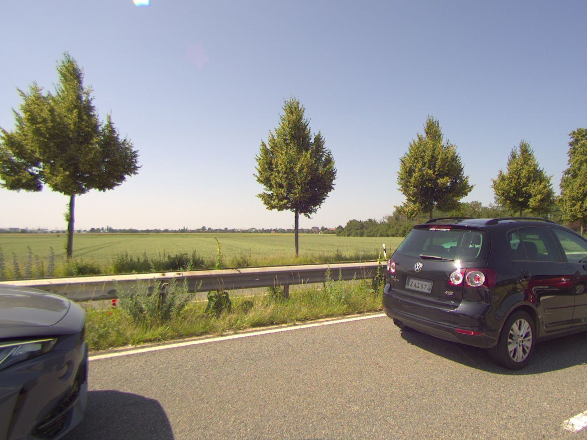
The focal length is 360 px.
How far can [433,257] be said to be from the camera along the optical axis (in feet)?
13.5

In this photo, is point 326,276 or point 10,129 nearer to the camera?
point 326,276

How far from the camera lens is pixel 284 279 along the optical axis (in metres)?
6.14

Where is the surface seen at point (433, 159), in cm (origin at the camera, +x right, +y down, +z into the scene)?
(1111, -463, 2803)

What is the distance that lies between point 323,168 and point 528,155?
75.2 ft

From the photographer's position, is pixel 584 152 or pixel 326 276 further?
pixel 584 152

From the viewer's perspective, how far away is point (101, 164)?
18367 mm

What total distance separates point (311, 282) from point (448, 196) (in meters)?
23.8

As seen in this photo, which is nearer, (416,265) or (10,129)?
(416,265)

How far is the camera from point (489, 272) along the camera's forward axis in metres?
3.59

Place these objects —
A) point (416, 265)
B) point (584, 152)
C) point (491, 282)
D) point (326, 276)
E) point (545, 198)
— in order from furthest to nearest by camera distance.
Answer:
point (584, 152) → point (545, 198) → point (326, 276) → point (416, 265) → point (491, 282)

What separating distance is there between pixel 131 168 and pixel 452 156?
74.6 ft

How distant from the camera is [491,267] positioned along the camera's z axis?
3.67 meters

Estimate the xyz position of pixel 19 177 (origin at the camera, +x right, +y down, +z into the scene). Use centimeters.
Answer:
(-1199, -179, 1673)

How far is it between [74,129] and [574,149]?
2175 inches

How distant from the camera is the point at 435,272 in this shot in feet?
13.3

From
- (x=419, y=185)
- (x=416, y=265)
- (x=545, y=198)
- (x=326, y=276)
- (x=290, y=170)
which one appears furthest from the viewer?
(x=545, y=198)

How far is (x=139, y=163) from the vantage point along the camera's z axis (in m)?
19.0

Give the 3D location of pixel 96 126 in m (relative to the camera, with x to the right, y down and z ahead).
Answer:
(-9.06, -4.16, 17.38)

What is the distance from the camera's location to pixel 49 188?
1625cm

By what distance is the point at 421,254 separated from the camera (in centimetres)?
417

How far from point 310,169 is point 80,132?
11.7m

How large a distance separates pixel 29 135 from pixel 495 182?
118 ft
